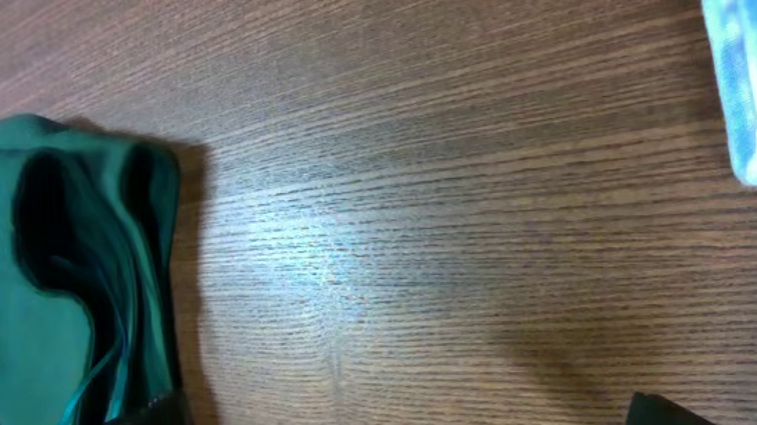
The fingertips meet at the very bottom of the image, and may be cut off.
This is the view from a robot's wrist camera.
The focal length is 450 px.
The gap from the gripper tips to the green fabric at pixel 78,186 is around 0.176 metres.
